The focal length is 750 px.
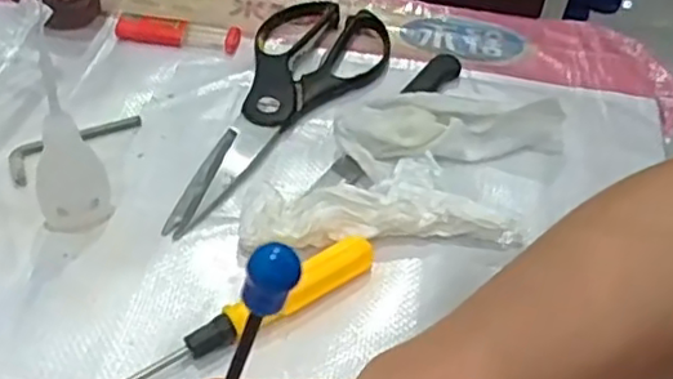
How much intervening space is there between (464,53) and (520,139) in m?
0.10

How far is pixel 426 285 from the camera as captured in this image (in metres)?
0.37

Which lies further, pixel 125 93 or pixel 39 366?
pixel 125 93

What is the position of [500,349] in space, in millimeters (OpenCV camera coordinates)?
(63, 62, 291)

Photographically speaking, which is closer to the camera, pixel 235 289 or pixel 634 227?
pixel 634 227

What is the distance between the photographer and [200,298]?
0.36m

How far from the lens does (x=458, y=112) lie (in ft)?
1.45

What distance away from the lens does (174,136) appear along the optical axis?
447 millimetres

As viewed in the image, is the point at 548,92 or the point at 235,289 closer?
the point at 235,289

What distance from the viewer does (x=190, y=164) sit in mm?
432

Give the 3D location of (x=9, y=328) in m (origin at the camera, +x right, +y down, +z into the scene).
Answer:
(-0.152, 0.064, 0.342)

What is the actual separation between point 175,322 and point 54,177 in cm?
9.6

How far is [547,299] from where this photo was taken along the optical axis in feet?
1.01

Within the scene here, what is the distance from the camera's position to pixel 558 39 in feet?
1.76

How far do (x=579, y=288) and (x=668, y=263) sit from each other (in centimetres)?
3.8

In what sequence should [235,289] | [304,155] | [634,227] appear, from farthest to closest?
1. [304,155]
2. [235,289]
3. [634,227]

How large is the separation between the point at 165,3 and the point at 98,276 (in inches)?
9.83

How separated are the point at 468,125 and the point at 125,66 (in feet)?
0.73

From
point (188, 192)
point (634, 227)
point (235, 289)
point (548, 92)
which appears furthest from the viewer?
point (548, 92)

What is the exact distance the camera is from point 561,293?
31.1cm

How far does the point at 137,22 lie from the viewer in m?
0.50

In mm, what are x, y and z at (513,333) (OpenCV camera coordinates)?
(70, 57, 297)

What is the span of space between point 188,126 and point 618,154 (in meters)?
0.26
